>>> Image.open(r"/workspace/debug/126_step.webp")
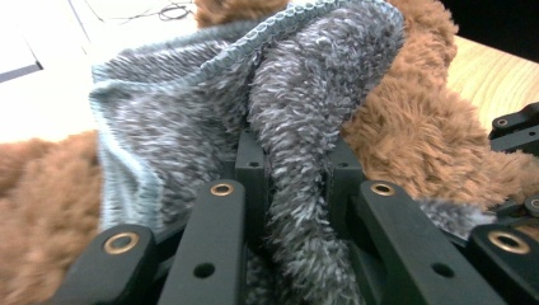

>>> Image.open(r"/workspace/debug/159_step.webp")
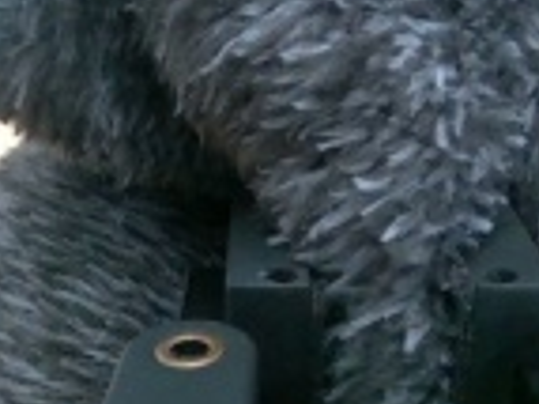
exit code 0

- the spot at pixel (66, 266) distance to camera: 0.110m
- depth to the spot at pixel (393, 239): 0.087m
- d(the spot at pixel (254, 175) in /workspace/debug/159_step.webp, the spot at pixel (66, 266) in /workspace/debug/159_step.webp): 0.031m
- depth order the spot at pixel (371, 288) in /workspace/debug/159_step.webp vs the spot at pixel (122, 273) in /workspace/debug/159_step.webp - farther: the spot at pixel (122, 273) in /workspace/debug/159_step.webp
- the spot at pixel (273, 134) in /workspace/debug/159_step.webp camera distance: 0.093m
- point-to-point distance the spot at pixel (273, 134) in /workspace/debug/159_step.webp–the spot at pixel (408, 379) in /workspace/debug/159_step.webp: 0.031m
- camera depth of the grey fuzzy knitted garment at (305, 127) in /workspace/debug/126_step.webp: 0.089m
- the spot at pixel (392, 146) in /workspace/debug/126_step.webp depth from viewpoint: 0.135m
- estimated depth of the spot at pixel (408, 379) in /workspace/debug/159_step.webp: 0.085m
